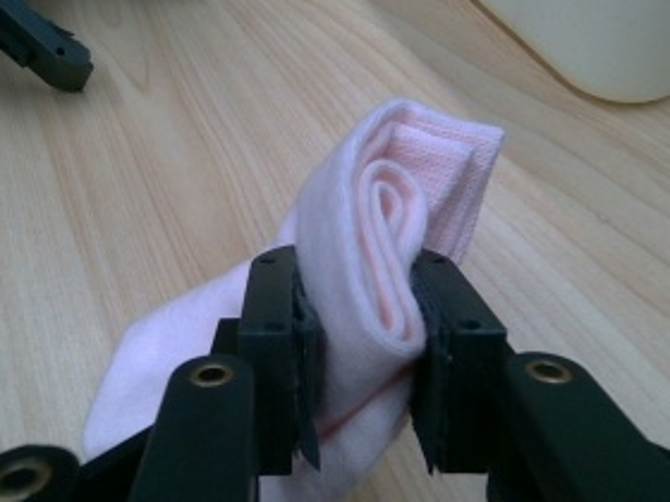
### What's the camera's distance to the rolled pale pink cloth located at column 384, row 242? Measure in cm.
8.8 centimetres

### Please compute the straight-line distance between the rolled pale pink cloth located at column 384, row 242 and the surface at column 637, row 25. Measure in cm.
13.4 centimetres

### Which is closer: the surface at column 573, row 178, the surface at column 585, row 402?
The surface at column 585, row 402

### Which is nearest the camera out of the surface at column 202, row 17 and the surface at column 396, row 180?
The surface at column 396, row 180

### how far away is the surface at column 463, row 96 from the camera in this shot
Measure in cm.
19.9 centimetres

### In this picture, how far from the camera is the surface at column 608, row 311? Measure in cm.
15.1 centimetres

